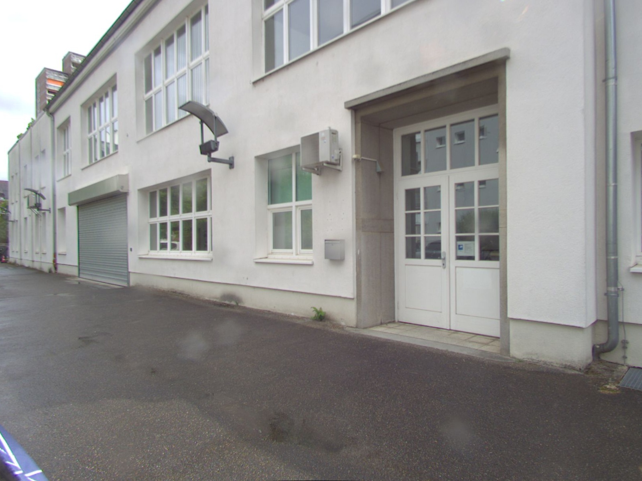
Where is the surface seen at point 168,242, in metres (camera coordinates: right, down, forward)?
(-4.56, 0.07, 11.97)

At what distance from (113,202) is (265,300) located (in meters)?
9.40

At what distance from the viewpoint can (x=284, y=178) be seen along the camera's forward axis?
8.59m

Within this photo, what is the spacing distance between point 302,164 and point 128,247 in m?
8.37

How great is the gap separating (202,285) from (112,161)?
7.65 m

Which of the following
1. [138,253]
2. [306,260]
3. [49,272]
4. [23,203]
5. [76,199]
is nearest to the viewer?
[306,260]

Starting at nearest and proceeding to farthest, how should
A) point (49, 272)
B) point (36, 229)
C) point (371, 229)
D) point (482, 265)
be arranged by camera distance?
point (482, 265) < point (371, 229) < point (49, 272) < point (36, 229)

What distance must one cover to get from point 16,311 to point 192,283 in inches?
148

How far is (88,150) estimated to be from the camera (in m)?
17.7

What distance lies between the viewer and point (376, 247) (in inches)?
254

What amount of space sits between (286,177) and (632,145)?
19.4 ft

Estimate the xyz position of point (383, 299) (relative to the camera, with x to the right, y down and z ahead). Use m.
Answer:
(1.03, 0.94, 6.56)

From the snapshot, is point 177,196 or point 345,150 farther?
point 177,196

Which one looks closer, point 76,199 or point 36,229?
point 76,199

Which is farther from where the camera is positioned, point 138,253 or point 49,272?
point 49,272

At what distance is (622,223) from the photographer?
14.1ft

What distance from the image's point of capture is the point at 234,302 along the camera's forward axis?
8.88 metres

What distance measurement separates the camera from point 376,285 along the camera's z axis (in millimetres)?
6443

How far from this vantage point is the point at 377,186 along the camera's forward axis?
651 cm

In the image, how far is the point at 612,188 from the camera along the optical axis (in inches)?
175

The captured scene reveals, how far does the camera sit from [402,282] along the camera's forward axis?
6.73 metres

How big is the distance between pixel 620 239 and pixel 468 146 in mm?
5522

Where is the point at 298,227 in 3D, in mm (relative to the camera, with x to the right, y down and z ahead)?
(-432, -255, 7819)
